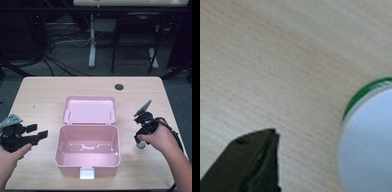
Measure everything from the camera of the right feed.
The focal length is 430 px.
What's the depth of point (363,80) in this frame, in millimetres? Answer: Approx. 164 mm.
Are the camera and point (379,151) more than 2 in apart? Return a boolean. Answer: True
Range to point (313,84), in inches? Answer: Approx. 6.6 in.
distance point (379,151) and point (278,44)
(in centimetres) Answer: Approx. 7.2 cm.
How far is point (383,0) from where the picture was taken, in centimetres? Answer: Approx. 16.1 cm.
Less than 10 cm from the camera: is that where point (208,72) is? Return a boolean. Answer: False
